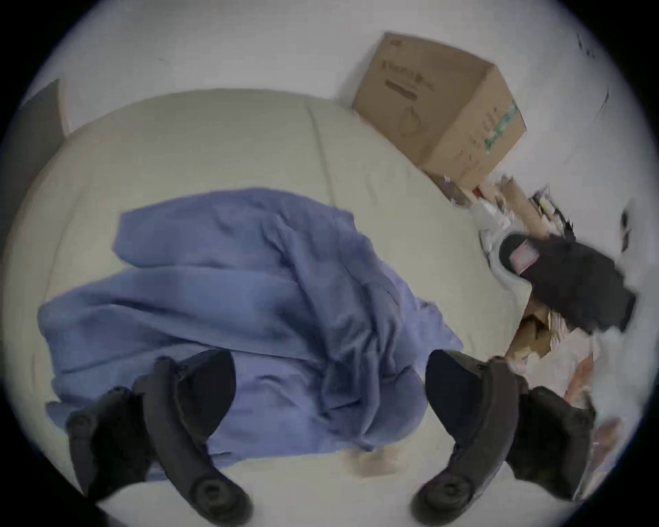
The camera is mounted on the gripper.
Query: What depth does the camera see the surface at (278, 367) at, in cm? Roughly is fine. Leave out the unit.
Result: 14
Query: From the surface at (278, 367), how far is the surface at (309, 112), in cm? Roughly is fine. Leave out the unit.
Result: 72
Query: What's the length of the vector from the surface at (271, 347) to the surface at (352, 197), in cm? Roughly is fine. Leave out the unit.
Result: 28
Query: For this image, determine the depth of the surface at (298, 135). I need it in cm. Roughly is fine. Leave out the unit.
Result: 40
Query: Say how far the surface at (304, 399) is from the surface at (454, 226). I need it in cm. Roughly is fine. Leave out the unit.
Result: 53
